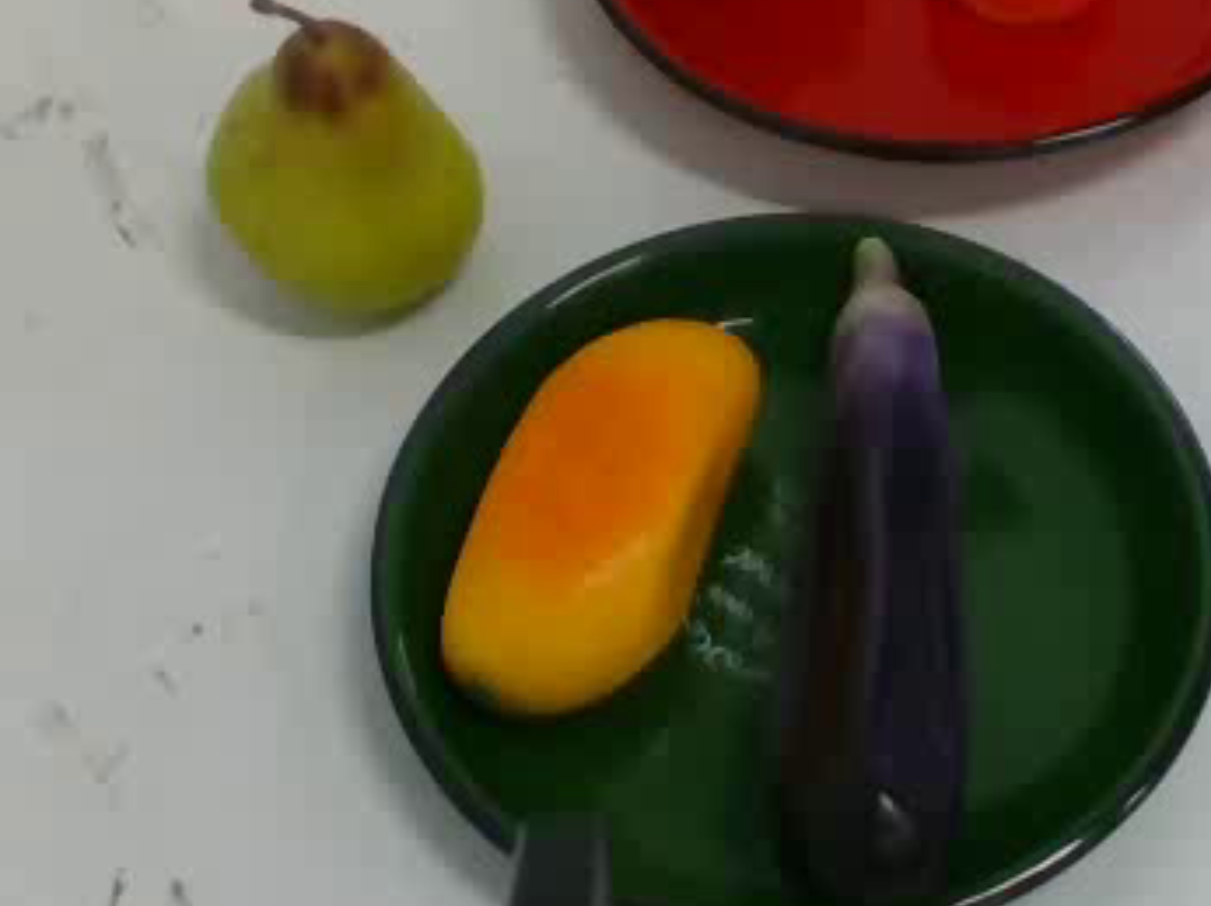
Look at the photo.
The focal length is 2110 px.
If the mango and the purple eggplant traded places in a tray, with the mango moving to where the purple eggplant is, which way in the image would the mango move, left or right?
right
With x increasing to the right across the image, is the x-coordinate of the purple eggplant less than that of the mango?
no
